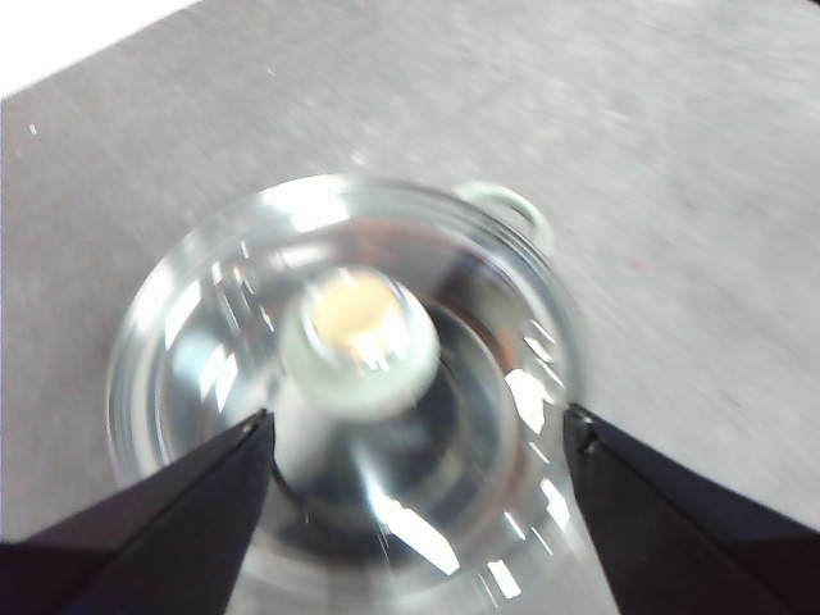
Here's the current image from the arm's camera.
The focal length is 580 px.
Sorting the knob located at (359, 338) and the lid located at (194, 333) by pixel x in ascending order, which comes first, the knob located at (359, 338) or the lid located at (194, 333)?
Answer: The lid.
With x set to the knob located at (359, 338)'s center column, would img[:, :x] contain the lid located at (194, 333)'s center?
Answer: Yes.
